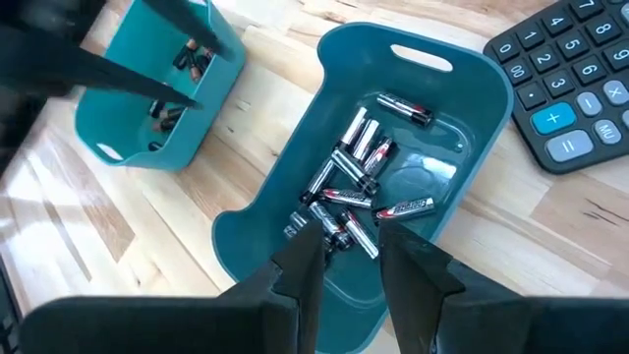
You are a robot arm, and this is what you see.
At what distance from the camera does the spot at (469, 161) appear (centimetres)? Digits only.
24.2
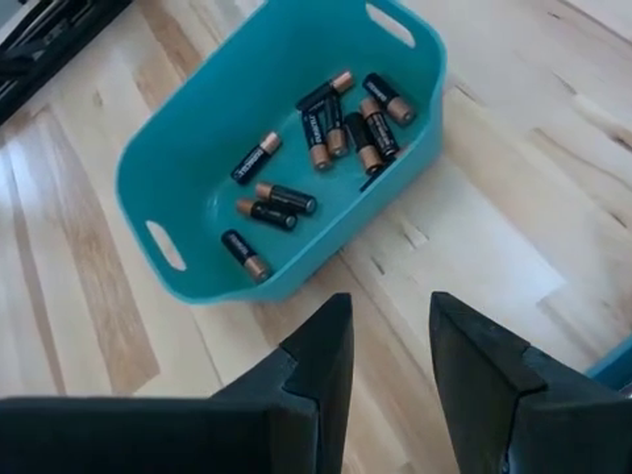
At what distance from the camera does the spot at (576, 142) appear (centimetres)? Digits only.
24.9
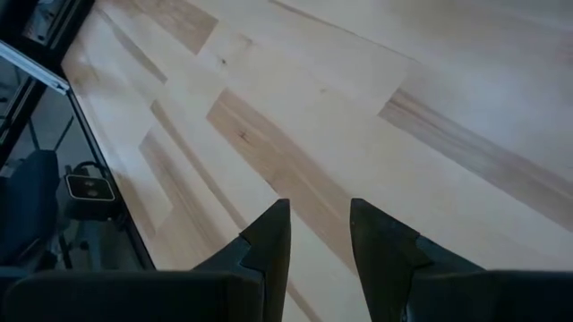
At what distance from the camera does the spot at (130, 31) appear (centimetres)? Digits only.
44.4
